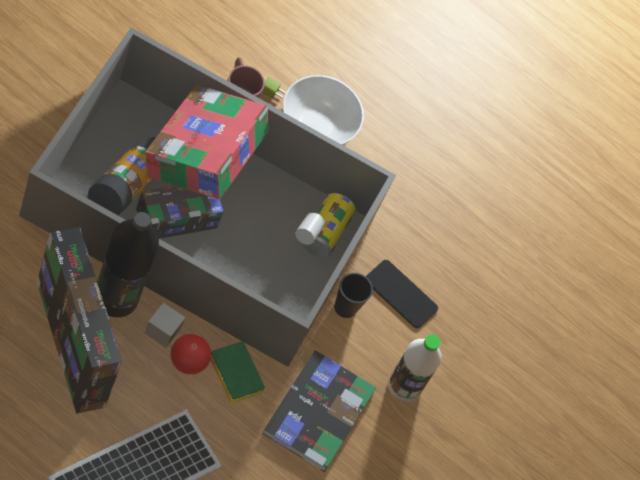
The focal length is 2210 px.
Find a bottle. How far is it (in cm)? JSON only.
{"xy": [123, 180], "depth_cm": 421.2}
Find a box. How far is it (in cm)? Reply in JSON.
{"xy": [78, 320], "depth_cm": 398.6}
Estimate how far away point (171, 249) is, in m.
4.139
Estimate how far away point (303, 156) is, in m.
4.410
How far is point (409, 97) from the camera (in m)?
4.644
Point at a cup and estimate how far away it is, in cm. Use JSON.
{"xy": [352, 294], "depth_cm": 435.8}
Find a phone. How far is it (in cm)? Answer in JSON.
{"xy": [402, 294], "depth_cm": 439.9}
